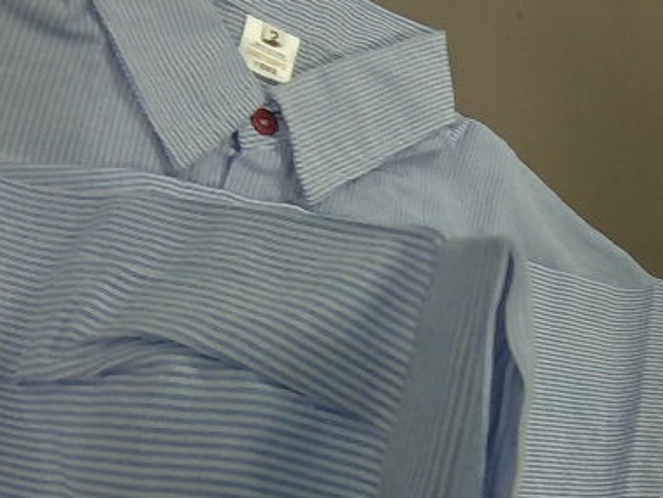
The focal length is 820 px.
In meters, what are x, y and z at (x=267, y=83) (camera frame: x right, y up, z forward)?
(-0.027, 0.072, 0.365)

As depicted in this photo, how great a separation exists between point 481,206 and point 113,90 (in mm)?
185

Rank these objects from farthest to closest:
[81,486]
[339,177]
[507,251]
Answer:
[339,177] > [81,486] > [507,251]

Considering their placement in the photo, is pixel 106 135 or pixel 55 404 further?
pixel 106 135

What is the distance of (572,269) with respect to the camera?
17.19 inches

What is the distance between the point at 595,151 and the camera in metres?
0.471

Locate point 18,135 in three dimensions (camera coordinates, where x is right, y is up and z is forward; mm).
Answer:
(-109, 39, 303)

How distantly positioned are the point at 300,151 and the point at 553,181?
16.5 cm

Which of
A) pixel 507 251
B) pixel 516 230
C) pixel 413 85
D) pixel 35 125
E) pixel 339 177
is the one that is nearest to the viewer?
pixel 507 251

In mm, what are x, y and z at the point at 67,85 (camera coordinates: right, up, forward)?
(-96, 60, 316)

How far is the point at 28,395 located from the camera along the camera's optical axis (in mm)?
275

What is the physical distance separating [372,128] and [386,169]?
20 mm

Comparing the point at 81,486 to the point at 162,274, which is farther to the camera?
the point at 162,274

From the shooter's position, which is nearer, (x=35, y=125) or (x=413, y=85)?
(x=35, y=125)

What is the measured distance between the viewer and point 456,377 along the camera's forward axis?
0.635 ft

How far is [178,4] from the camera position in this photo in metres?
0.341

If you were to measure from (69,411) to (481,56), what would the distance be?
0.277 m

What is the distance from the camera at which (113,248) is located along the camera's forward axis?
1.011 ft

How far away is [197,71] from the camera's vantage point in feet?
1.119

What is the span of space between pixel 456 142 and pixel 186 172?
14.2 cm

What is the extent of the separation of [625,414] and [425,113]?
19.5cm

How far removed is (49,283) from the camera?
0.957 ft

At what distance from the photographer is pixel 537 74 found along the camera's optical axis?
458 mm
